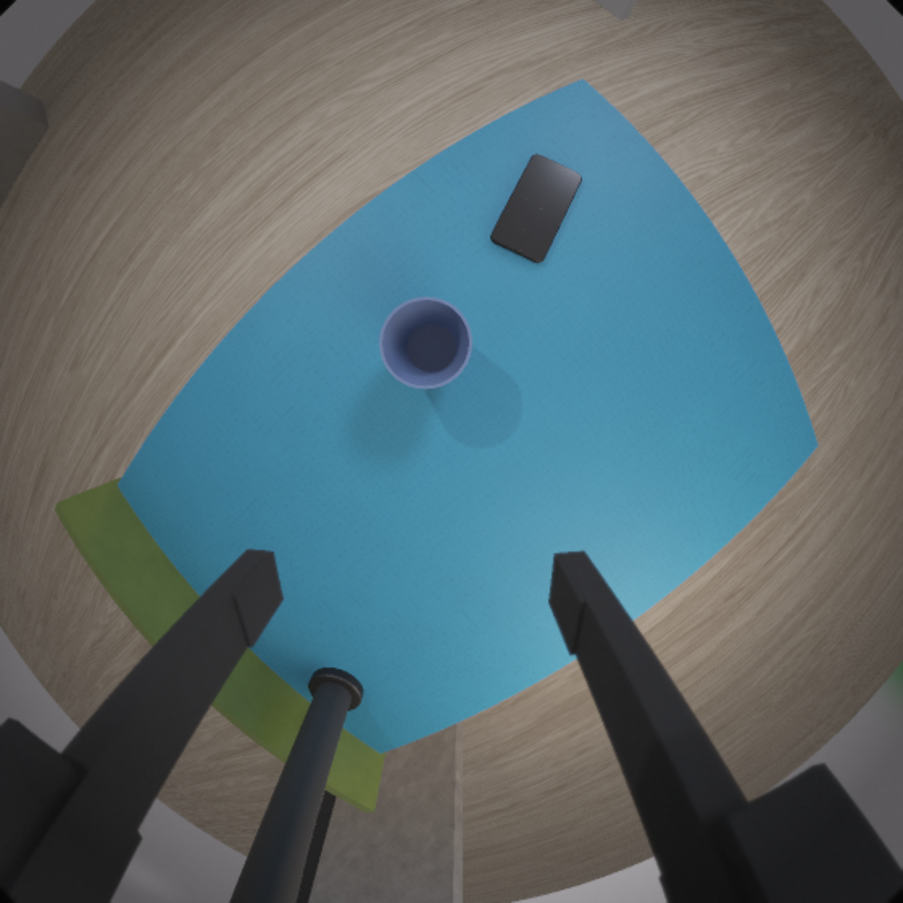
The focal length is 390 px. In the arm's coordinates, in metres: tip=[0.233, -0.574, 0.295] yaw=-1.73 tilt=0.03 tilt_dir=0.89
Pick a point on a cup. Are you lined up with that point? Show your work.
Cup: at (426, 342)
Spot straight below the gripper: (448, 418)
Error right in the picture: about -0.024 m
Error up in the picture: about 0.087 m
Picture right, in the arm's axes = (cos(yaw), sin(yaw)) = (cos(-1.73), sin(-1.73)) = (-0.159, -0.987)
Picture up, in the arm's axes = (-sin(yaw), cos(yaw)) = (0.987, -0.159)
Move = error right * picture right + error up * picture up = -0.024 * (-0.159, -0.987) + 0.087 * (0.987, -0.159) = (0.090, 0.010) m
Target = tip + move = (0.233, -0.574) + (0.090, 0.010) = (0.323, -0.564) m
Length of the move = sqrt(0.090^2 + 0.010^2) = 0.091 m
Lined up (within 0.02 m)? 0.091 >= 0.02, so no
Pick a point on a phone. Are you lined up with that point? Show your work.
Phone: at (536, 208)
Spot straight below the gripper: (448, 418)
Error right in the picture: about 0.105 m
Error up in the picture: about 0.253 m
Picture right, in the arm's axes = (cos(yaw), sin(yaw)) = (cos(-1.73), sin(-1.73)) = (-0.159, -0.987)
Picture up, in the arm's axes = (-sin(yaw), cos(yaw)) = (0.987, -0.159)
Move = error right * picture right + error up * picture up = 0.105 * (-0.159, -0.987) + 0.253 * (0.987, -0.159) = (0.233, -0.144) m
Target = tip + move = (0.233, -0.574) + (0.233, -0.144) = (0.466, -0.718) m
Length of the move = sqrt(0.233^2 + (-0.144)^2) = 0.274 m
Lined up (within 0.02 m)? 0.274 >= 0.02, so no
